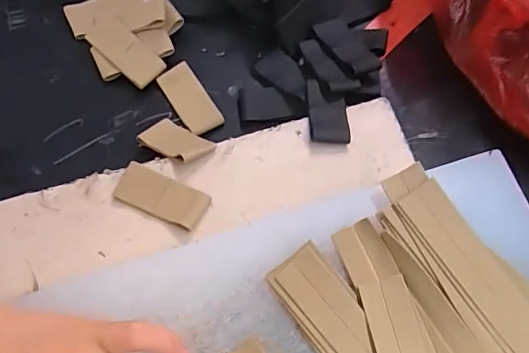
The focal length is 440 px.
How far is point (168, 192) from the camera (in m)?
0.291
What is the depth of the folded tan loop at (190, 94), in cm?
34.2
